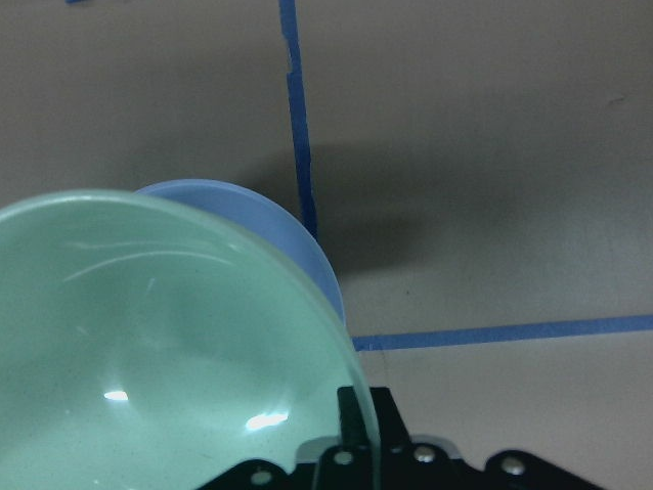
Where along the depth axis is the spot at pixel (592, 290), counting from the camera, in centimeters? 29.9 centimeters.
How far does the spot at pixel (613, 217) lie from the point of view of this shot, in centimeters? 29.4 centimeters.
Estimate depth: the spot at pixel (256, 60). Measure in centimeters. 29.8 centimeters.
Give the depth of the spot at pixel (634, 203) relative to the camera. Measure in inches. 11.5 inches.
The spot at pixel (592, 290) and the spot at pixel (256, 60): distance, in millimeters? 256 millimeters.
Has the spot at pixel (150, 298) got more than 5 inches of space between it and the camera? Yep.
